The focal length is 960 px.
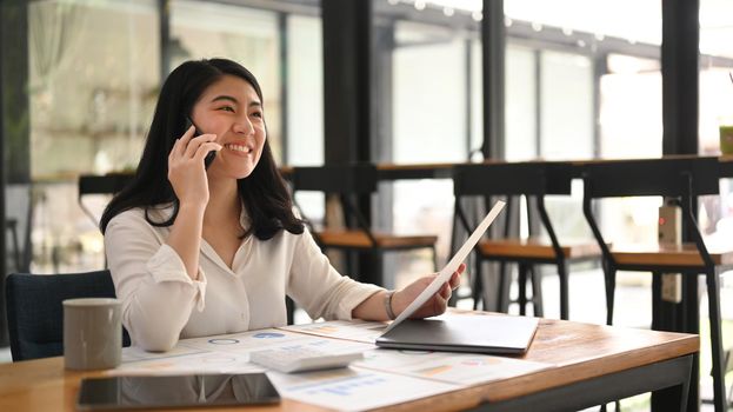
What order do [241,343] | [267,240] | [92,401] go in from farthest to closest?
[267,240] > [241,343] > [92,401]

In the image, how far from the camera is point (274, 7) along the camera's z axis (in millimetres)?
6199

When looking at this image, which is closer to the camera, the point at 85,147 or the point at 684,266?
the point at 684,266

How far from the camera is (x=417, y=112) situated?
579cm

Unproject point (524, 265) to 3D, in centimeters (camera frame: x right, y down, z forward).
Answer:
(69, 26, 423)

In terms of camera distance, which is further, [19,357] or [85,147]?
[85,147]

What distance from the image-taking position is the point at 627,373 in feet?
5.01

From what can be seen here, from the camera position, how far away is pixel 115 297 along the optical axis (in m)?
1.99

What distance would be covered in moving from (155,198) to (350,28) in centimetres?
398

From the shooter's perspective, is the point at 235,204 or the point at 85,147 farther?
the point at 85,147

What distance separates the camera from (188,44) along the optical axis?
6.26 m

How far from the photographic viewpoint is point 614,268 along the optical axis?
138 inches

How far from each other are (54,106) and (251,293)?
176 inches

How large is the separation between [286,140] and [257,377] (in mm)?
4982

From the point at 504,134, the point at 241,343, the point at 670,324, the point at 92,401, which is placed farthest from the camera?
the point at 504,134

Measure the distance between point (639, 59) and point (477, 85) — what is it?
1049 mm

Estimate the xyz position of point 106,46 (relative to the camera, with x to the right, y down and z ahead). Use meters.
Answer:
(-1.67, -1.02, 6.18)

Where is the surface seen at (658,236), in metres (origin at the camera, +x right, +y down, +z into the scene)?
(1.21, 0.12, 3.98)

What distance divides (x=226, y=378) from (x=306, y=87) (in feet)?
16.4

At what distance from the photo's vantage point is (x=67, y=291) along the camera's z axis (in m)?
1.95

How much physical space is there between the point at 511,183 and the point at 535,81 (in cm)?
152

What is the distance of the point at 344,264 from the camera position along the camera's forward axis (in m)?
5.59

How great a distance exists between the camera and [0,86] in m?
6.05
